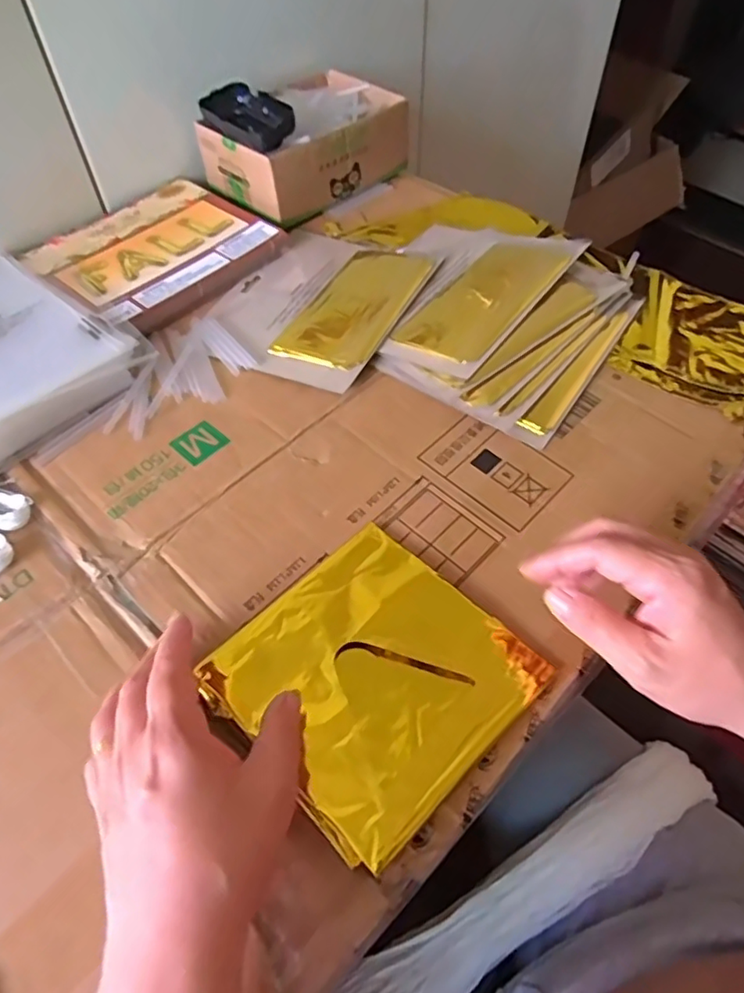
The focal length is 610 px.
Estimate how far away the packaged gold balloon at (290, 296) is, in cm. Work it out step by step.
Edge pixels: (309, 232), (310, 386)
Real size ≈ 13.4 cm
Size in the image = sqrt((310 - 309)^2 + (386 - 232)^2) = 154 px
Depth = focal length * real size / size in the image = 610 * 13.4 / 154 = 53.1 cm
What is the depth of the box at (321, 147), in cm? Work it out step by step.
Edge pixels: (208, 182), (408, 104)
Real size ≈ 22.4 cm
Size in the image = sqrt((408 - 208)^2 + (182 - 104)^2) = 215 px
Depth = focal length * real size / size in the image = 610 * 22.4 / 215 = 63.6 cm
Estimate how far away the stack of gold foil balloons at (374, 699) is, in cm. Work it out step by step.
Edge pixels: (497, 620), (314, 824)
Real size ≈ 15.3 cm
Size in the image = sqrt((497 - 314)^2 + (824 - 620)^2) = 274 px
Depth = focal length * real size / size in the image = 610 * 15.3 / 274 = 34.1 cm
